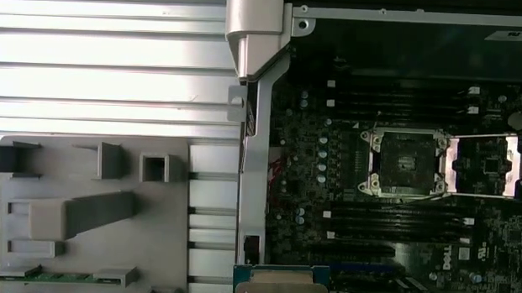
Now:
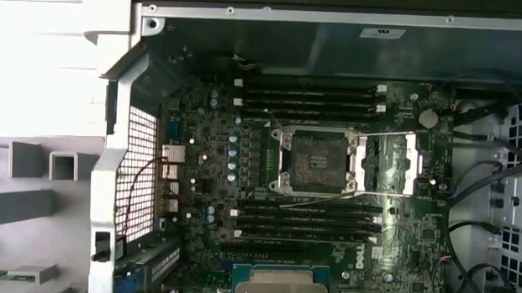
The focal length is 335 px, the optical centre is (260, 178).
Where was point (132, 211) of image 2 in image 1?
hidden
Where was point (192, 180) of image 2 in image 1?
[283, 182]
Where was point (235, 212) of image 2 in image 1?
[329, 214]
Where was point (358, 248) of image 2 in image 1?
[445, 249]
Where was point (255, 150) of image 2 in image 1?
[345, 152]
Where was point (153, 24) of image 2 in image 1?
[302, 25]
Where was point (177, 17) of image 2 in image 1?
[328, 18]
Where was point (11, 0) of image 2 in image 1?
[91, 0]
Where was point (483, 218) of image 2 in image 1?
out of view
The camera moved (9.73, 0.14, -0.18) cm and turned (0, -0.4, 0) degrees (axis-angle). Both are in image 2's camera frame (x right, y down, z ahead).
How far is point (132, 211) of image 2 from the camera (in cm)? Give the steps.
Match in image 1: hidden, so can't triangulate
Depth ~ 27.0 cm
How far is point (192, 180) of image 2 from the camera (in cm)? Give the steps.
Match in image 1: (283, 182)
Lens distortion: small
With the camera's turn undone = (283, 182) rotated by (0, 0.4, 0) degrees = (285, 182)
Parallax in x = 285 - 192 = 93 px
Pixels from centre = 285 - 260 = 25 px
Depth = (focal length * move right - pixels from centre * move ahead) / parallax = (335 * 9.73 - 25 * (-0.18)) / 93 = (3259.55 - (-4.5)) / 93 = 3264.05 / 93 = 35.1 cm
